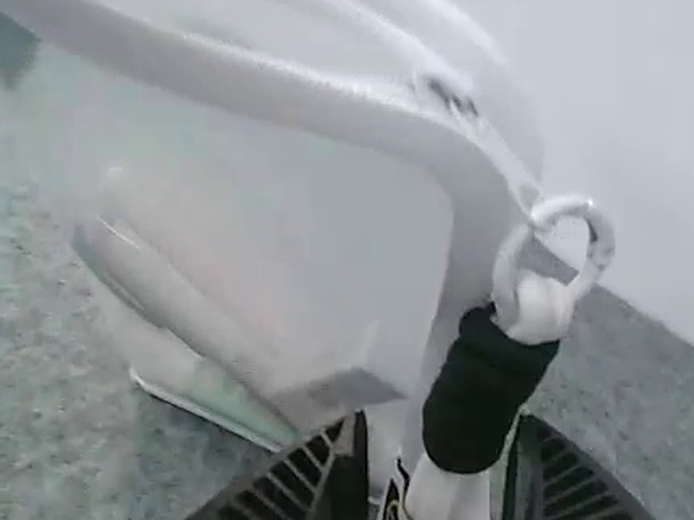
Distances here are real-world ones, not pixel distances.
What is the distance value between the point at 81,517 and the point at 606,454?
21.4cm

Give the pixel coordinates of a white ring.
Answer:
[572,239]

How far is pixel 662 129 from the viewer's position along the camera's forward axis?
1.265 feet

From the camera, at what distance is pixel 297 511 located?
103 mm

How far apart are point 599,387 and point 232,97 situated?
0.956ft

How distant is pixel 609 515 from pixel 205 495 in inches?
7.83

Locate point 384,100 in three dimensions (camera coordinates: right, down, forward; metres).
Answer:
(0.006, -0.024, 0.110)

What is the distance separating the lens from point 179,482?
0.888 feet

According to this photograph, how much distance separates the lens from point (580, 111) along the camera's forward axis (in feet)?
1.38

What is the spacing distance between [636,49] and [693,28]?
32mm

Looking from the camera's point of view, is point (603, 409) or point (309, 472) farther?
point (603, 409)

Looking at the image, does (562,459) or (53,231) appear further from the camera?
(53,231)

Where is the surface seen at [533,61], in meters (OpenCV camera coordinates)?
(0.113, -0.120, 0.434)

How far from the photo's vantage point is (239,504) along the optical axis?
10.1 centimetres

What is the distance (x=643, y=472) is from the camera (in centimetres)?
30.9

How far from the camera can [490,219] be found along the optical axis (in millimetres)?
120

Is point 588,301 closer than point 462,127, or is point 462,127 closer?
point 462,127

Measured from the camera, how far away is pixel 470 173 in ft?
0.37
